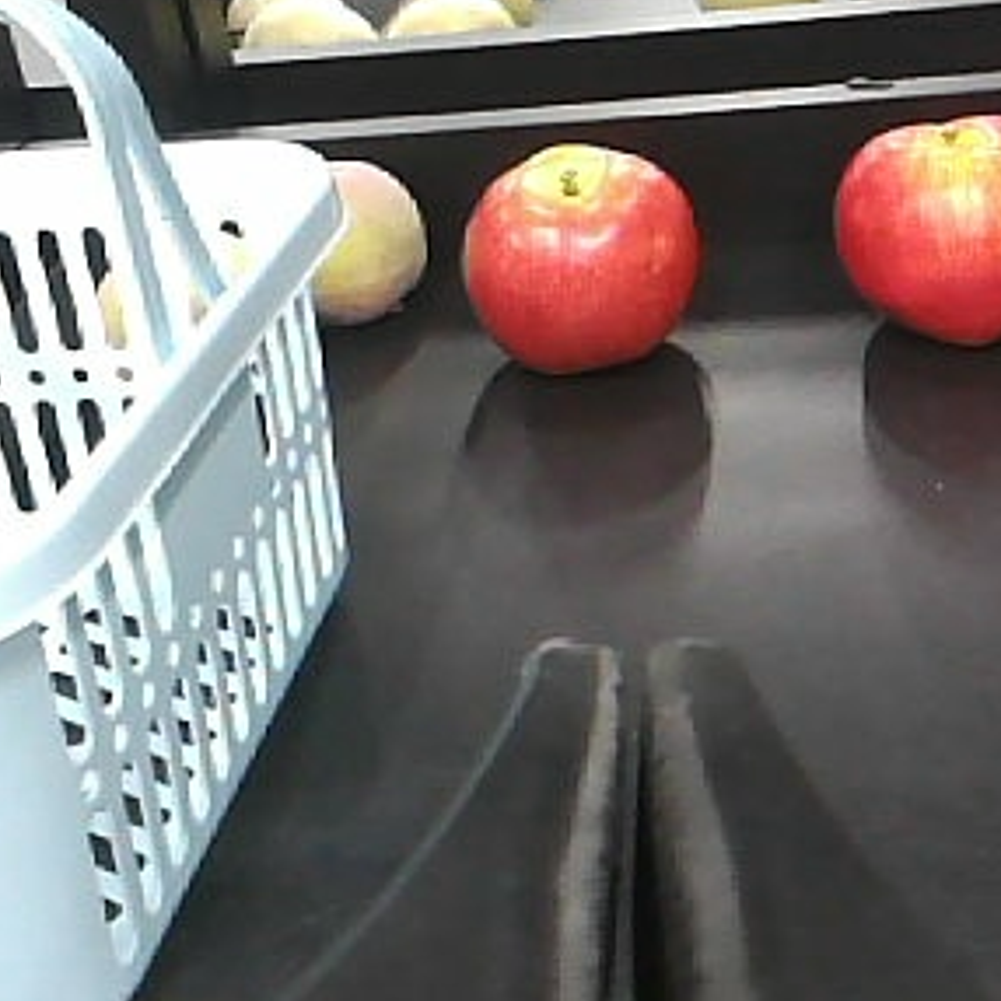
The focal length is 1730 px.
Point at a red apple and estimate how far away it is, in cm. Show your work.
Pixel: (960, 211)
Opposite edges: (959, 120), (959, 344)
Apparent span = 344 - 120 = 224 px
True span ~ 9.1 cm
Distance = focal length * true span / apparent span = 1730 * 9.1 / 224 = 70.3 cm
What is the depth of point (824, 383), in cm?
69.6
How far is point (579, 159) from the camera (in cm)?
71.6
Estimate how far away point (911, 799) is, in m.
0.479
